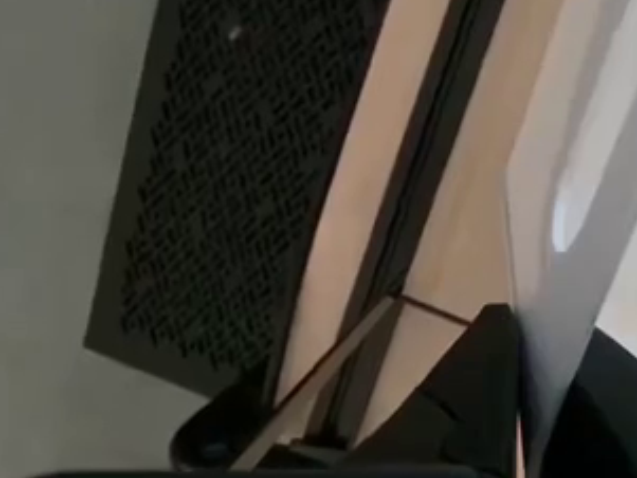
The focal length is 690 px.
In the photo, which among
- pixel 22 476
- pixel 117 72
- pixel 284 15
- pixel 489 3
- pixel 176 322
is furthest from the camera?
pixel 22 476

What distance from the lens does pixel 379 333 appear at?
29.6 centimetres

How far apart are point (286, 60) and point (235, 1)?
0.212 feet

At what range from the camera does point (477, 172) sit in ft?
0.78

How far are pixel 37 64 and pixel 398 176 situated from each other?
49.39 inches

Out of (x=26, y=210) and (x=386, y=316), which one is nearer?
(x=386, y=316)

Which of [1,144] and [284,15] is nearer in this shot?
[284,15]

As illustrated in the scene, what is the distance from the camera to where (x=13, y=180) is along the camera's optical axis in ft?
4.71

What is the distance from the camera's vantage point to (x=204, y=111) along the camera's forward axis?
0.62m

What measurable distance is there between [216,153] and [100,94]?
78.9 cm

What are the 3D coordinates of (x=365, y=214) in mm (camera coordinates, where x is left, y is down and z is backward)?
(-20, -10, -286)

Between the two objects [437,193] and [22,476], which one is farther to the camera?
[22,476]

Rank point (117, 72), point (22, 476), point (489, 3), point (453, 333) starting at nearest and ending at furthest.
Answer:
1. point (489, 3)
2. point (453, 333)
3. point (117, 72)
4. point (22, 476)

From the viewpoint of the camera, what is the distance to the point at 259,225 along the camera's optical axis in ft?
2.03

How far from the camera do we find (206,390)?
2.201 ft

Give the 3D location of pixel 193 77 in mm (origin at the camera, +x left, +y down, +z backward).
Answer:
(103, -139, -614)

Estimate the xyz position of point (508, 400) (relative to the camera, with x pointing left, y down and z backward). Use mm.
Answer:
(-21, 18, -72)

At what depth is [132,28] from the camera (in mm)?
1277

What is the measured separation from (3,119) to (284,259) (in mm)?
1002

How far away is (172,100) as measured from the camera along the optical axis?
625mm

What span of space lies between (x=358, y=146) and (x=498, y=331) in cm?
20.0

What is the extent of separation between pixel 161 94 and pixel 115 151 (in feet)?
2.46

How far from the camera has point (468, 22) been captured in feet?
0.81
